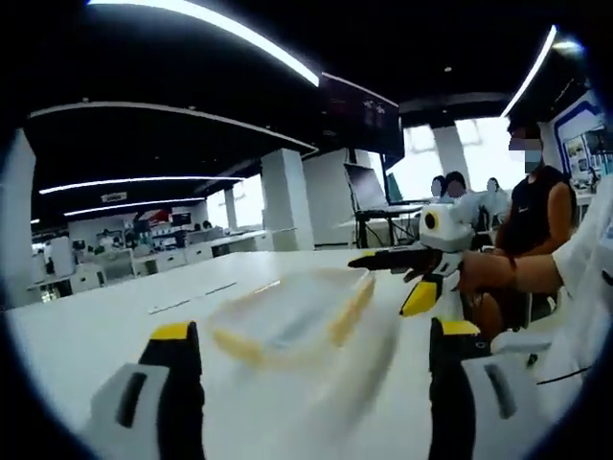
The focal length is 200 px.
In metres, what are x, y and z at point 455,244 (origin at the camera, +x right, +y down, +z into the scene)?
(0.192, 0.021, 0.220)

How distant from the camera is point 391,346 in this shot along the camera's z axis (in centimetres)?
20.3

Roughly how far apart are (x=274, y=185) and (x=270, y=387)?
15.100 ft

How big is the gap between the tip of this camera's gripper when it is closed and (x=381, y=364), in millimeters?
135

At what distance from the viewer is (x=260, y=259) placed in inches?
36.41

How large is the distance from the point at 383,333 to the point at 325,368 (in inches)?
3.75

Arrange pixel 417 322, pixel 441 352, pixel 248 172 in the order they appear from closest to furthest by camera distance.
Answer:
pixel 441 352 < pixel 417 322 < pixel 248 172

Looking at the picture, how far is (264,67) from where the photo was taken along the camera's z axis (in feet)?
6.383

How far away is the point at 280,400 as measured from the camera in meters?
0.141

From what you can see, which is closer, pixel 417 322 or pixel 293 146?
pixel 417 322

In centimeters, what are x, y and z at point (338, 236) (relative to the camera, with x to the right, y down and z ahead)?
(67.2, 17.8, 497.9)

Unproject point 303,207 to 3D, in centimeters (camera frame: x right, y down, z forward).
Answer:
(-19.1, -49.6, 465.3)

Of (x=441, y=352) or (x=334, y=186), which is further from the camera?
(x=334, y=186)

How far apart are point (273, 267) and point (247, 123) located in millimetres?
3261

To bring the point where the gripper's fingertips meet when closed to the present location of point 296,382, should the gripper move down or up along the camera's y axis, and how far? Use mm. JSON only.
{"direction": "down", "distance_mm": 110}

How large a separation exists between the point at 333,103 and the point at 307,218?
3947mm

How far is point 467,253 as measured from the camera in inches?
8.73

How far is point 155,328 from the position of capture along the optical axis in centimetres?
27.4

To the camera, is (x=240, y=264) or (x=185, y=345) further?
(x=240, y=264)

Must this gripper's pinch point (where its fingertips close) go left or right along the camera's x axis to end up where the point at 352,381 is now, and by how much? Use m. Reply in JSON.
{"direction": "right", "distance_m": 0.044}

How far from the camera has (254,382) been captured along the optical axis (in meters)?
0.166

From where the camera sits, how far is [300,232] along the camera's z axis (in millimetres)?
4462

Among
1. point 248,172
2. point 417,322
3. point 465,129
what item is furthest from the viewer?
point 248,172

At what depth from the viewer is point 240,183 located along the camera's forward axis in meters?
5.534

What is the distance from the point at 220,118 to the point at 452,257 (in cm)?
345.3

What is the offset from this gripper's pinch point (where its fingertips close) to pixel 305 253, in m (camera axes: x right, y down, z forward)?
(-0.027, 0.062, 0.800)

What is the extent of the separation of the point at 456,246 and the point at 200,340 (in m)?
0.405
